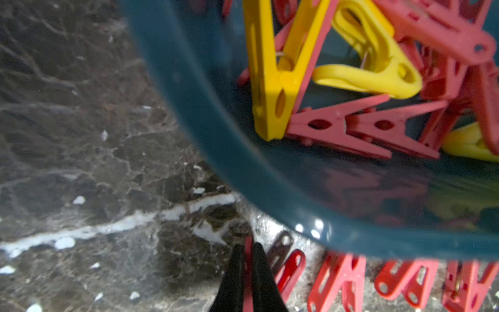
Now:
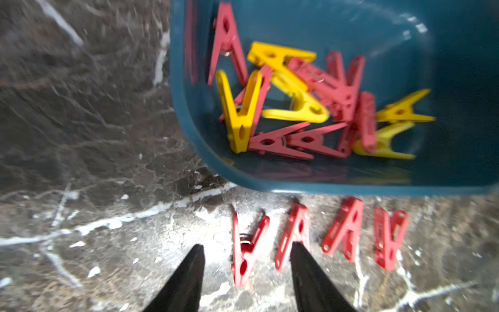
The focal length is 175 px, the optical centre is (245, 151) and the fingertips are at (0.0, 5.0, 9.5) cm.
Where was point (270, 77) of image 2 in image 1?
[335, 6]
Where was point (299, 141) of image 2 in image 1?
[370, 126]
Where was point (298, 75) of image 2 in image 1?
[383, 6]
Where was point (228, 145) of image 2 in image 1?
[251, 127]
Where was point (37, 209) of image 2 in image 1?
out of view
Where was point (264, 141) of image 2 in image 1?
[314, 123]
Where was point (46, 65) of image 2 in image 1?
out of view
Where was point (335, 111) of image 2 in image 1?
[426, 81]
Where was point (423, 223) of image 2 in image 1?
out of view
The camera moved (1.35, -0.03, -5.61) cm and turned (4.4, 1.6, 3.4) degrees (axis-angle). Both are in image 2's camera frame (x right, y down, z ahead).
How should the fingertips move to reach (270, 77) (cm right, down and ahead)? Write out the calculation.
Same point in image 1: (335, 6)
Lens distortion: small
With the camera's turn undone = (335, 6) rotated by (-4.4, -1.6, -3.4) degrees = (316, 24)
Shift in y = 24 - 77 = -53 px
Pixels from centre = 24 - 151 = -127 px
Depth = (focal length * move down - pixels from centre * move ahead) / shift = (175 * (-0.03) - (-127) * (-5.61)) / (-53) = (-5.25 - 712.47) / (-53) = -717.72 / (-53) = 13.5 cm
Right of the camera ~ 1.9 cm
Down from the camera ~ -5.3 cm
From the fingertips = (right, down, depth) - fingertips = (1.9, -5.3, 13.5) - (0.0, 5.0, 9.5) = (1.9, -10.3, 4.0) cm
If I closed now, would that point be between the fingertips? no
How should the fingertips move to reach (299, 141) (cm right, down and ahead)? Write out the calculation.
Same point in image 1: (370, 126)
Lens distortion: small
With the camera's turn undone = (370, 126) rotated by (-4.4, -1.6, -3.4) degrees = (360, 133)
Shift in x = 360 - 299 = 61 px
Pixels from centre = 360 - 245 = 115 px
Depth = (focal length * move right - pixels from centre * move ahead) / shift = (175 * 1.35 - 115 * (-5.61)) / 61 = (236.25 - (-645.15)) / 61 = 881.4 / 61 = 14.4 cm
Right of the camera = (x - centre x) * depth / focal length = (299 - 245) * 14.4 / 175 = 4.4 cm
Down from the camera = (y - centre y) * depth / focal length = (141 - 151) * 14.4 / 175 = -0.8 cm
From the fingertips = (right, down, depth) - fingertips = (4.4, -0.8, 14.4) - (0.0, 5.0, 9.5) = (4.4, -5.8, 4.9) cm
If I closed now, would that point be between the fingertips? no
